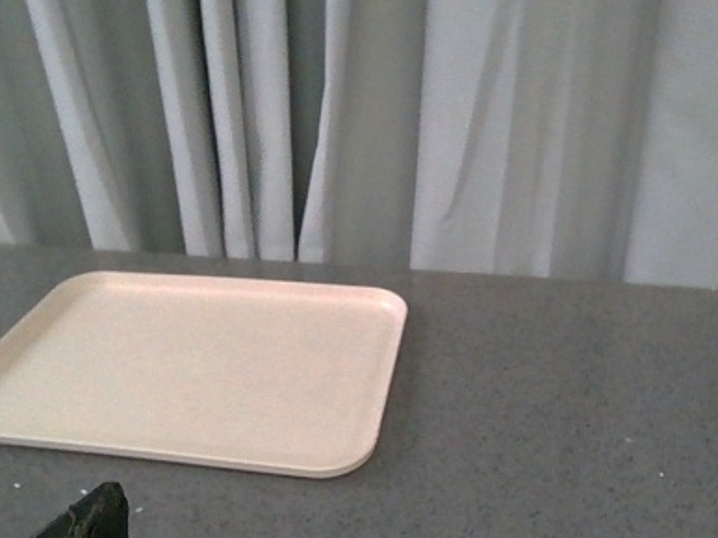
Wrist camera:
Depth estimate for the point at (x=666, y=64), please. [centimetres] 56.2 centimetres
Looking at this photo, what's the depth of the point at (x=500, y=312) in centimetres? 62.0 centimetres
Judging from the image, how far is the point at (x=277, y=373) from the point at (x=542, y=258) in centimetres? 26.7 centimetres
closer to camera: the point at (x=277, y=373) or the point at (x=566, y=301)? the point at (x=277, y=373)
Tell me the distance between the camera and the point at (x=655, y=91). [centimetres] 57.7 centimetres
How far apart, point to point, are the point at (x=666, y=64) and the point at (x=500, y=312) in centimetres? 22.8 centimetres
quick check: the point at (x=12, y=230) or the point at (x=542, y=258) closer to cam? the point at (x=542, y=258)
